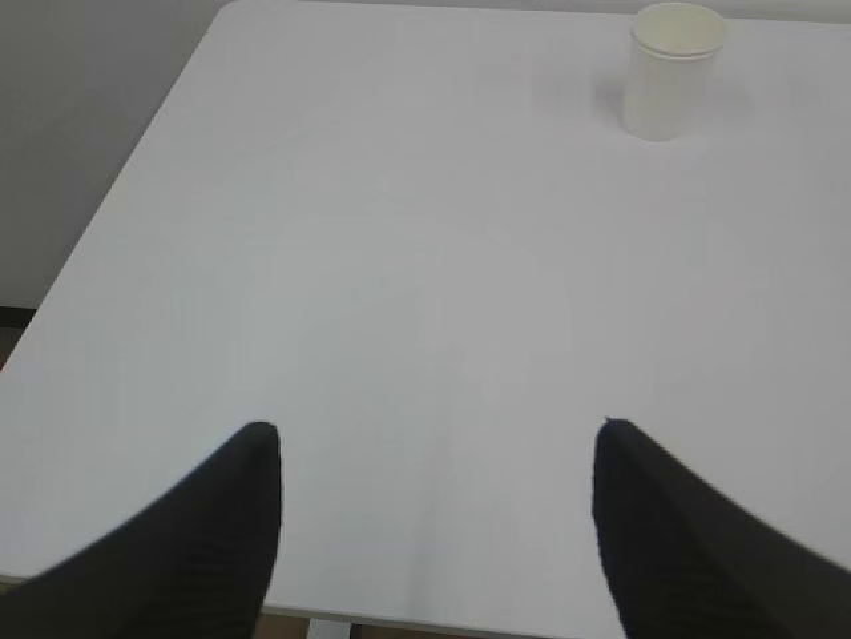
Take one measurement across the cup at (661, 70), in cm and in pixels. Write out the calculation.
Actual size ~ 5.7 cm
Endpoints: (628, 67), (706, 76)
Size in pixels = sqrt((706 - 628)**2 + (76 - 67)**2) = 79 px
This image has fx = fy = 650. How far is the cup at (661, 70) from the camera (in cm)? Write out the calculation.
Depth = focal length * actual size / size in pixels = 650 * 5.7 / 79 = 46.9 cm
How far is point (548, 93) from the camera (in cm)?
58.6
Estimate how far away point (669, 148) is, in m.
0.536
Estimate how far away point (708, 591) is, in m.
0.076
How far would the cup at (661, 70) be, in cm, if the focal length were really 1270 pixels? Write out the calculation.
Depth = focal length * actual size / size in pixels = 1270 * 5.7 / 79 = 91.6 cm
